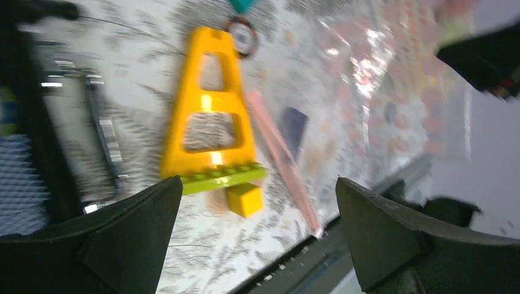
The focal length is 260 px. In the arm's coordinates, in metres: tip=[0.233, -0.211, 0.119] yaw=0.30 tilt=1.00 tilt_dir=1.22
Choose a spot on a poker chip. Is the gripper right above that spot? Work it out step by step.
Poker chip: pixel (239, 27)
Spot straight below the gripper: (180, 161)
Offset right in the image ≈ 0.069 m
Offset up in the image ≈ 0.120 m
Image right, in the arm's axes = (cos(yaw), sin(yaw)) = (cos(0.30), sin(0.30)) = (0.955, 0.296)
Image up, in the arm's axes = (-sin(yaw), cos(yaw)) = (-0.296, 0.955)
Move = offset right × image right + offset up × image up = 0.069 × (0.955, 0.296) + 0.120 × (-0.296, 0.955) = (0.030, 0.135) m
Target = tip + move = (0.233, -0.211) + (0.030, 0.135) = (0.263, -0.076) m
Distance to move = √(0.030² + 0.135²) = 0.138 m
Lined up (within 0.02 m)? 0.138 ≥ 0.02, so no
